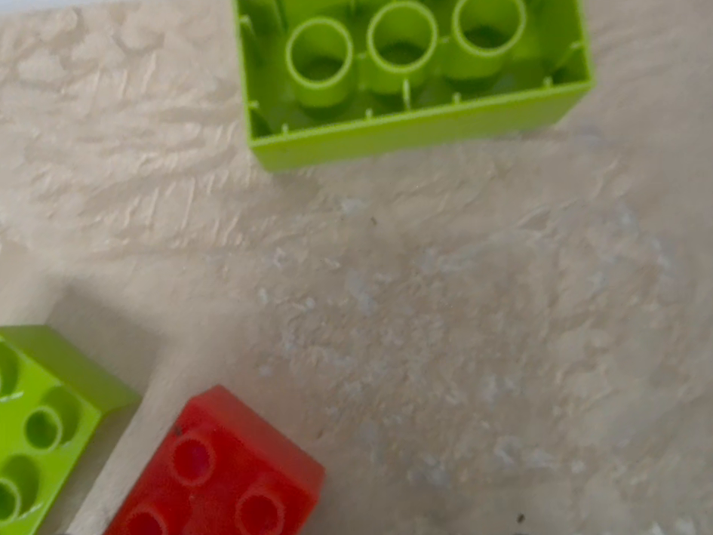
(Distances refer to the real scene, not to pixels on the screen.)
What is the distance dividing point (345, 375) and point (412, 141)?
0.050m

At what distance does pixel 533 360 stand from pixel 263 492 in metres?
0.064

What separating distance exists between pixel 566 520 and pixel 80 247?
0.126m

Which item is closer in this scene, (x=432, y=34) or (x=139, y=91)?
(x=432, y=34)

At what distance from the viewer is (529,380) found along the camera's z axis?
0.382ft

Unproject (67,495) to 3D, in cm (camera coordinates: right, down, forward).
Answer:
(-6.5, 4.8, 10.5)

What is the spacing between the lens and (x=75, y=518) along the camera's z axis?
0.114 metres

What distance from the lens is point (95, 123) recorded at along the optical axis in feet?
0.402

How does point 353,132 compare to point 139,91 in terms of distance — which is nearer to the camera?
point 353,132

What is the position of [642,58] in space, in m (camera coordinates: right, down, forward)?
(0.061, -0.042, 0.122)

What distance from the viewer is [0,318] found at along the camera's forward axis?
0.118 meters

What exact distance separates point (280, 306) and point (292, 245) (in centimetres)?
1.4

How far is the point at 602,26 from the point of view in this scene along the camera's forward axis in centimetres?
12.3

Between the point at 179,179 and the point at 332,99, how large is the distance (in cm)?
4.3

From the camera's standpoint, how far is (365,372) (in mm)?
117

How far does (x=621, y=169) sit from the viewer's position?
0.394 ft

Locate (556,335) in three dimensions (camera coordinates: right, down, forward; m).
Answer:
(0.043, 0.014, 0.117)

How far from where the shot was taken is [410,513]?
11.4cm

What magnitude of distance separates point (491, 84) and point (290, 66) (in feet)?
0.134

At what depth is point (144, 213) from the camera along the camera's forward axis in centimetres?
12.0
